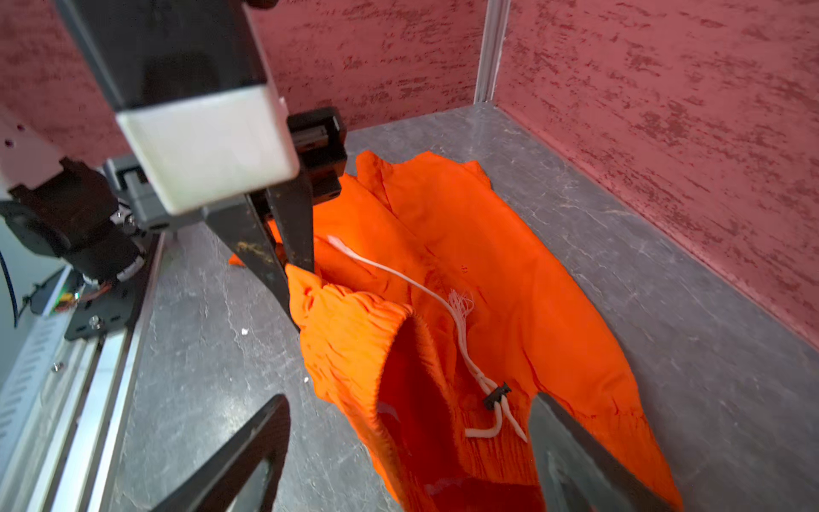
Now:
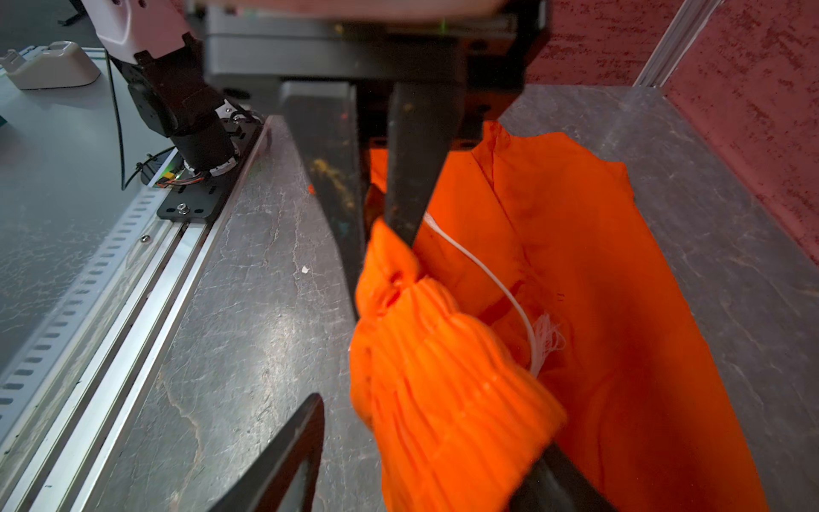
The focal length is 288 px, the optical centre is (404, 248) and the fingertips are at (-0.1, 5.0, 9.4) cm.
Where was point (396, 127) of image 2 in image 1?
[275, 208]
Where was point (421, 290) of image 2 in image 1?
[325, 291]
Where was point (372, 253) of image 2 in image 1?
[290, 283]
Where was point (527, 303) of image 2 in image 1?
[441, 285]
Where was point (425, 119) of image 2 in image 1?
[291, 196]
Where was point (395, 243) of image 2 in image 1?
[301, 272]
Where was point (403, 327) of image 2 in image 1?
[319, 316]
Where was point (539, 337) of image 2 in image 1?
[455, 307]
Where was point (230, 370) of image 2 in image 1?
[194, 448]
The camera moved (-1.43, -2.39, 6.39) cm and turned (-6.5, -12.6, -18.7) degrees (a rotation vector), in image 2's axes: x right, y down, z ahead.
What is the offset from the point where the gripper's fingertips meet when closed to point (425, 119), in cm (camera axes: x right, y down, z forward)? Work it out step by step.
Match in image 1: (291, 196)
Lens distortion: small, but non-square pixels can throw off triangulation
Depth ≈ 8.1 cm
Right of the camera ≈ 0.6 cm
Down from the camera ≈ -3.4 cm
Offset = (right, down, depth) - fingertips = (0.6, -3.4, 8.1) - (-0.1, 5.0, 9.4) = (0.7, -8.4, -1.3) cm
Between the fingers? no
